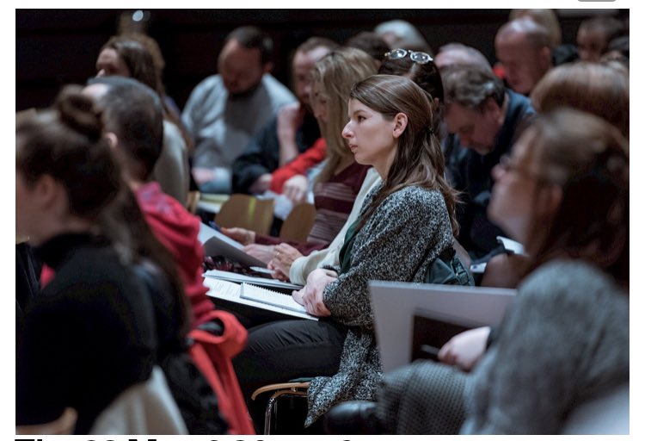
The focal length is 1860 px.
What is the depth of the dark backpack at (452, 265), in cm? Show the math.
Edge pixels: (423, 280), (474, 280)
True size ~ 13.8 cm
Apparent size = 474 - 423 = 51 px
Depth = focal length * true size / apparent size = 1860 * 13.8 / 51 = 503.3 cm
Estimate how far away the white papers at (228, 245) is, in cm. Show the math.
Edge pixels: (199, 231), (266, 267)
True size ~ 25.3 cm
Apparent size = sqrt((266 - 199)**2 + (267 - 231)**2) = 76 px
Depth = focal length * true size / apparent size = 1860 * 25.3 / 76 = 619.2 cm
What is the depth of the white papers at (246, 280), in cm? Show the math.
Edge pixels: (205, 272), (301, 288)
True size ~ 30.5 cm
Apparent size = sqrt((301 - 205)**2 + (288 - 272)**2) = 97 px
Depth = focal length * true size / apparent size = 1860 * 30.5 / 97 = 584.8 cm
